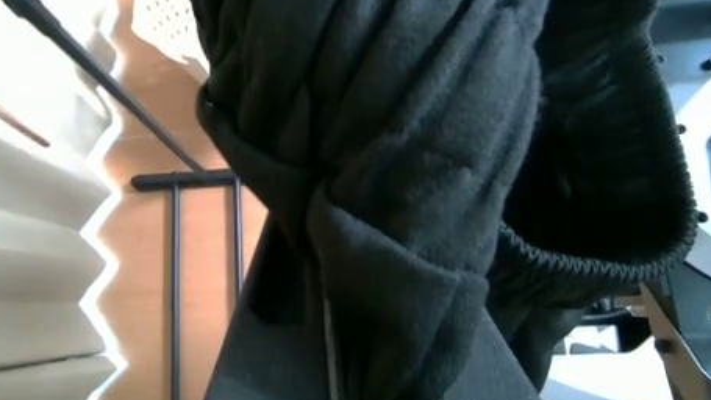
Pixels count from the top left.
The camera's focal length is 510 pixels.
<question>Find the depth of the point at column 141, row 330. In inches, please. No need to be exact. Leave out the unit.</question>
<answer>50</answer>
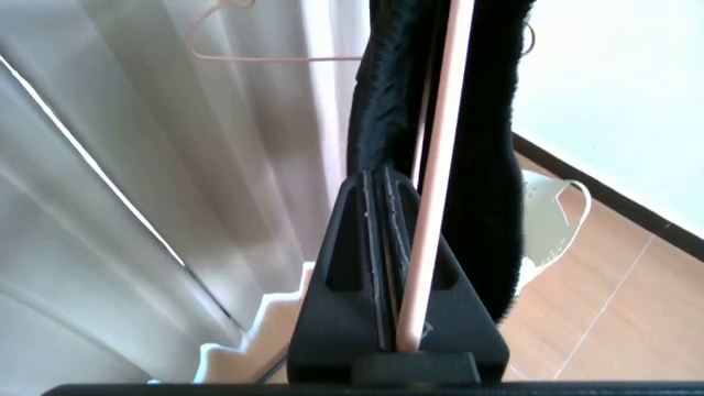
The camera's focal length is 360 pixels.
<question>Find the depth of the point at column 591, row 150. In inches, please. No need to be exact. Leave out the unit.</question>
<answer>57</answer>
